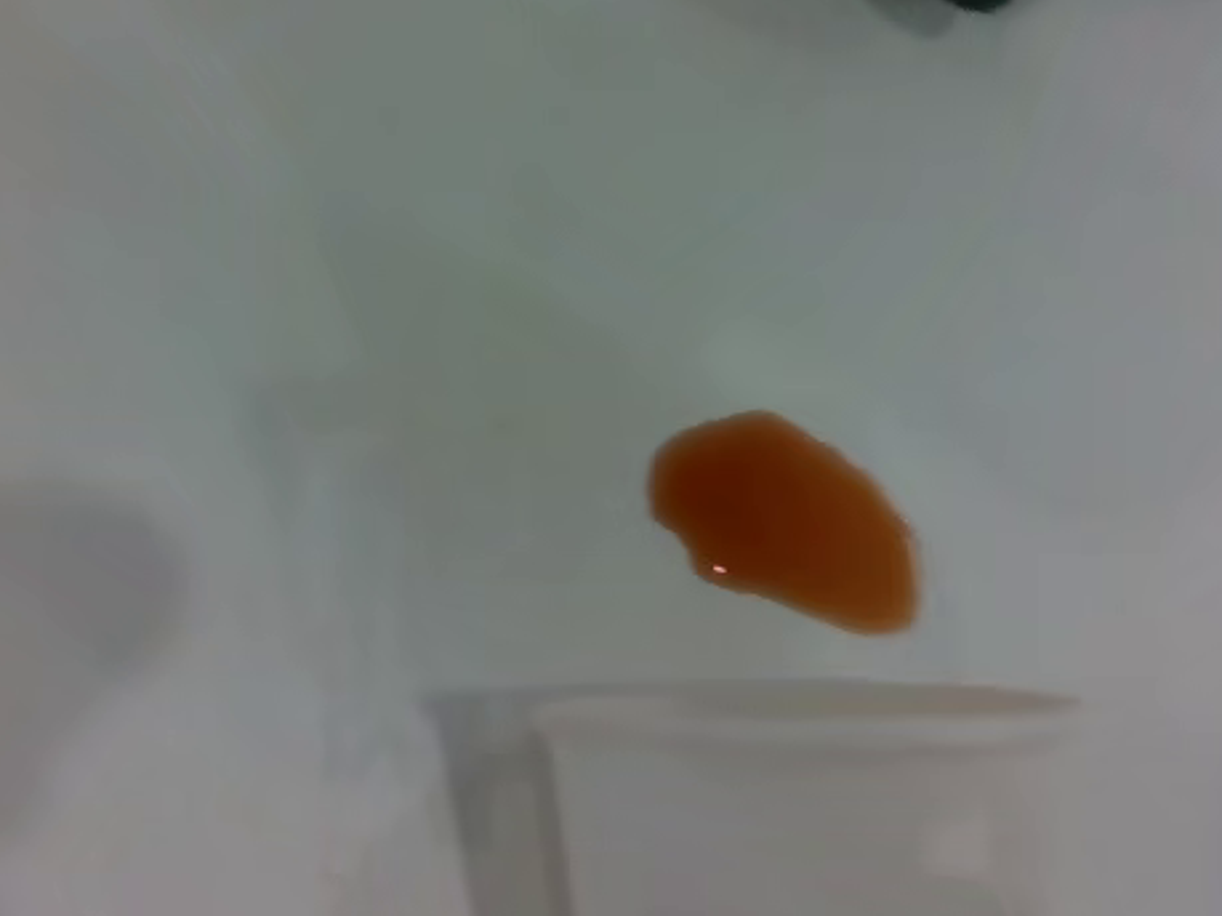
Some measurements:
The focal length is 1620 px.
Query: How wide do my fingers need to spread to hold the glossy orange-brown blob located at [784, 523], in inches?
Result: About 1.1 inches.
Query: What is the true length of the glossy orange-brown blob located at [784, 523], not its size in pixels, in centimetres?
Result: About 4.8 centimetres.
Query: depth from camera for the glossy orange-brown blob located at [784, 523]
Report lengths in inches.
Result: About 10.6 inches.
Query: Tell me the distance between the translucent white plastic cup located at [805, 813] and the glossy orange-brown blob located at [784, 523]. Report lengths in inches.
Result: About 1.8 inches.
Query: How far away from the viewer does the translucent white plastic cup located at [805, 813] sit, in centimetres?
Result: About 25.5 centimetres.
